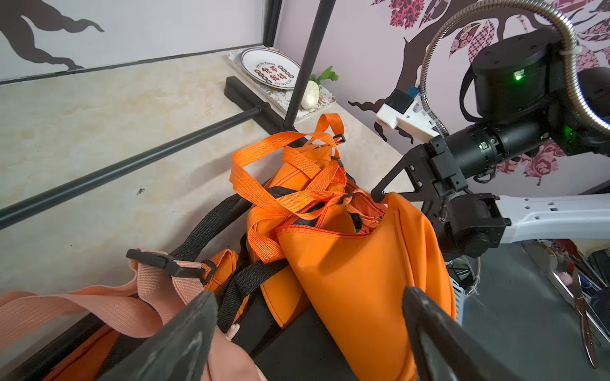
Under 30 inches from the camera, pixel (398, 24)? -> yes
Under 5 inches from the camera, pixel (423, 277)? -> no
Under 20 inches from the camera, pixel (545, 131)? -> yes
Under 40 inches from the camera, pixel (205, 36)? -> yes
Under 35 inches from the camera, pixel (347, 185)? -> yes
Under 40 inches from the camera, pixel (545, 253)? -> yes
